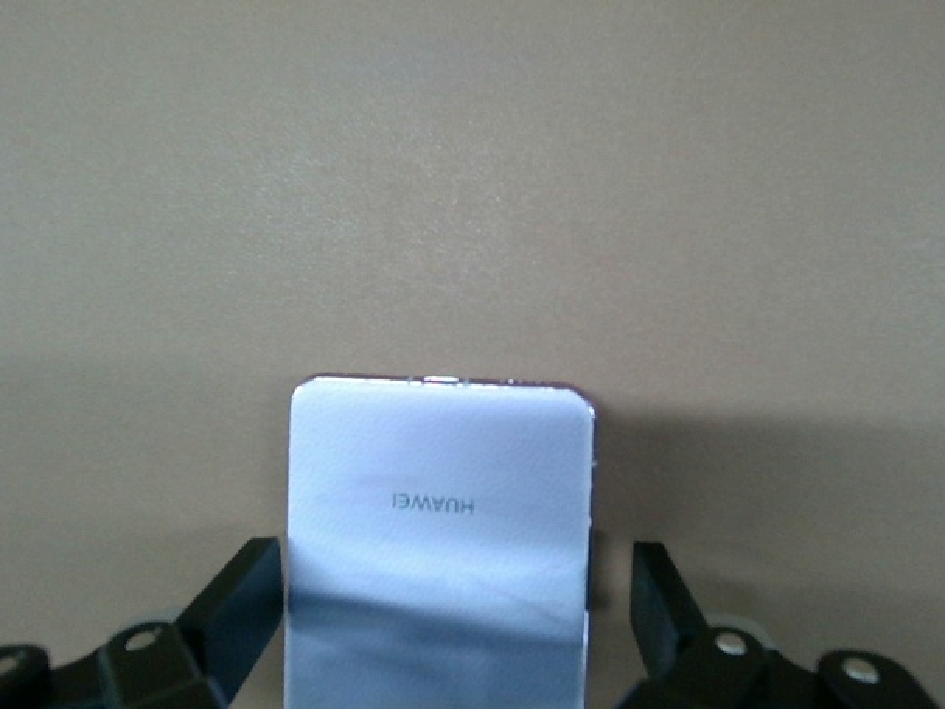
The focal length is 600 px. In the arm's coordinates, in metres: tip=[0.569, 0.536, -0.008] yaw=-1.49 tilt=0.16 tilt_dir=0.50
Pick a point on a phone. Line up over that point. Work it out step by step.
Phone: at (442, 509)
Spot straight below the gripper: (461, 557)
Offset right in the image ≈ -0.002 m
Offset up in the image ≈ 0.018 m
Image right, in the arm's axes = (cos(yaw), sin(yaw)) = (cos(-1.49), sin(-1.49)) = (0.081, -0.997)
Image up, in the arm's axes = (-sin(yaw), cos(yaw)) = (0.997, 0.081)
Move = offset right * image right + offset up * image up = -0.002 * (0.081, -0.997) + 0.018 * (0.997, 0.081) = (0.018, 0.003) m
Target = tip + move = (0.569, 0.536) + (0.018, 0.003) = (0.587, 0.539) m
Distance to move = sqrt(0.018^2 + 0.003^2) = 0.018 m
Already lined up (within 0.02 m)? 0.018 < 0.02, so yes
